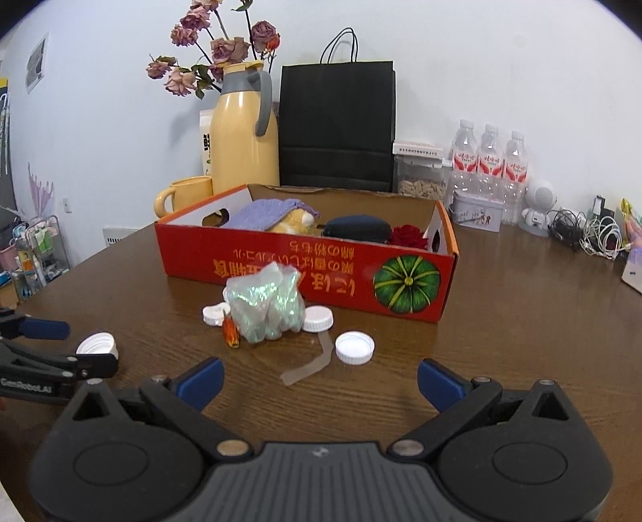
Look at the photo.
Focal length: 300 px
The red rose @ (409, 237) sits 37.4 cm from the camera.
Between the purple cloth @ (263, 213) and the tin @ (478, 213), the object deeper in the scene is the tin.
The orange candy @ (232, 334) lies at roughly 23.3 cm from the camera.
